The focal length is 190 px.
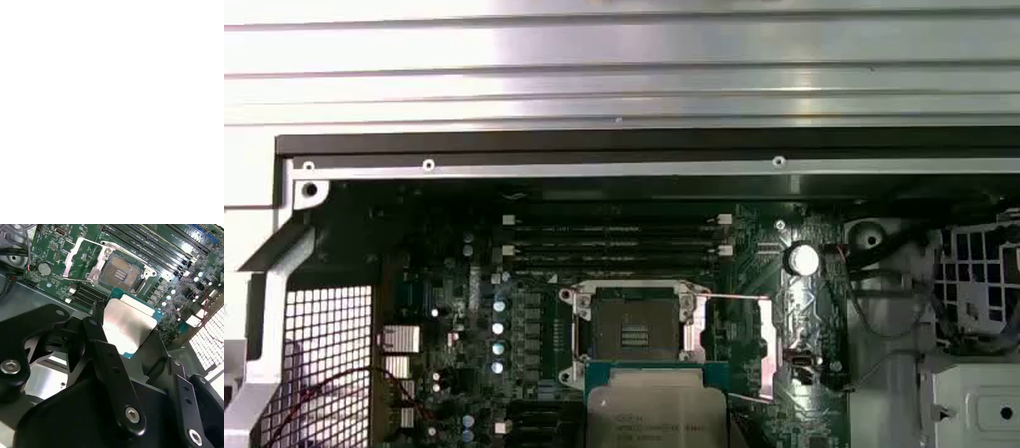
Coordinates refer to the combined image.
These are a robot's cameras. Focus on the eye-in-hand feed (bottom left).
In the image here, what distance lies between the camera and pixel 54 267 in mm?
301

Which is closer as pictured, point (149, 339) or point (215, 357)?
point (149, 339)

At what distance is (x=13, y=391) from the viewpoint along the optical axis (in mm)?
61

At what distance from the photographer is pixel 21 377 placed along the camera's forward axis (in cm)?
6.3

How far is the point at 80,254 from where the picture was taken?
0.289 metres

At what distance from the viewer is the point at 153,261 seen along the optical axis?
0.293 m

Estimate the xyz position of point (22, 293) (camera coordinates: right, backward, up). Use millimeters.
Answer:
(-144, -294, 69)

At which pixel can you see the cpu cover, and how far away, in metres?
(71,254), 0.240 metres

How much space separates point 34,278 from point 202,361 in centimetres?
30.8

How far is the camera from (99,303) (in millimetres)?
154

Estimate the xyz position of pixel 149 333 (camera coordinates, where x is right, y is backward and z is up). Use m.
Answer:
(0.032, -0.162, 0.002)

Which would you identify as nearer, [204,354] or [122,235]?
[122,235]

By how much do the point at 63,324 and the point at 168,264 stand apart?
0.820 ft

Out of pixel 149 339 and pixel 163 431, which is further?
pixel 149 339

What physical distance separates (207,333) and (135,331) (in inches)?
7.80

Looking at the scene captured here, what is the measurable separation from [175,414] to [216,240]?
0.295 metres

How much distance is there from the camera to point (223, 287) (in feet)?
1.012

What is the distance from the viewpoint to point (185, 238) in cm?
27.3
